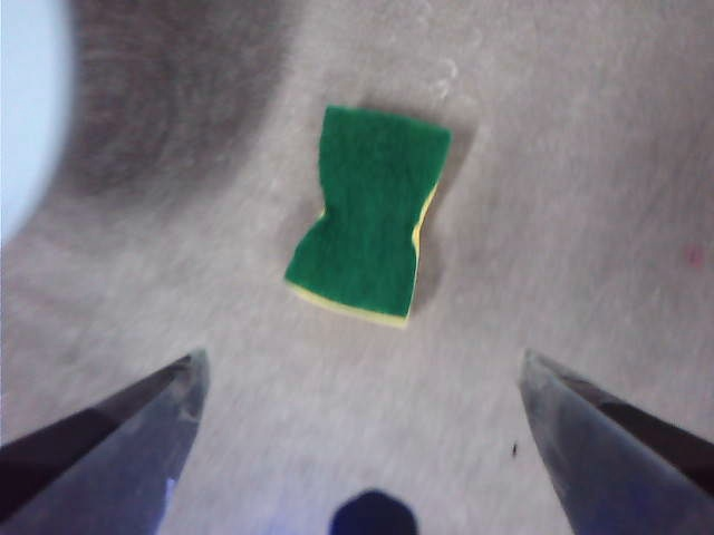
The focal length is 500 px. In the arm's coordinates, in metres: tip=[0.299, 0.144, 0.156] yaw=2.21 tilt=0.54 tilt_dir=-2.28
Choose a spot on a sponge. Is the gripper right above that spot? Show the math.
Sponge: at (353, 264)
Going straight down, the gripper lands at: (399, 353)
Error right in the image ≈ -0.020 m
Error up in the image ≈ 0.044 m
Image right, in the arm's axes = (cos(yaw), sin(yaw)) = (cos(2.21), sin(2.21)) = (-0.597, 0.803)
Image up, in the arm's axes = (-sin(yaw), cos(yaw)) = (-0.803, -0.597)
Move = error right × image right + error up × image up = -0.020 × (-0.597, 0.803) + 0.044 × (-0.803, -0.597) = (-0.023, -0.042) m
Goal = tip + move = (0.299, 0.144) + (-0.023, -0.042) = (0.276, 0.102) m
Distance to move = √((-0.023)² + (-0.042)²) = 0.048 m
Lined up (within 0.02 m)? 0.048 ≥ 0.02, so no
